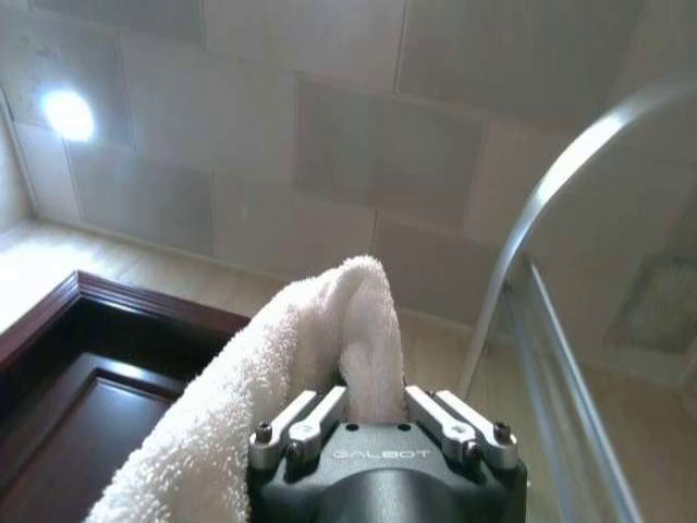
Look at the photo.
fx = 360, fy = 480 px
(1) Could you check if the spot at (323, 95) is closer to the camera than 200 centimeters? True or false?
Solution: true
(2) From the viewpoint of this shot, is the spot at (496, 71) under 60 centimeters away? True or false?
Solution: false
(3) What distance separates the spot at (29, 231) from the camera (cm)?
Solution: 138.5 centimeters
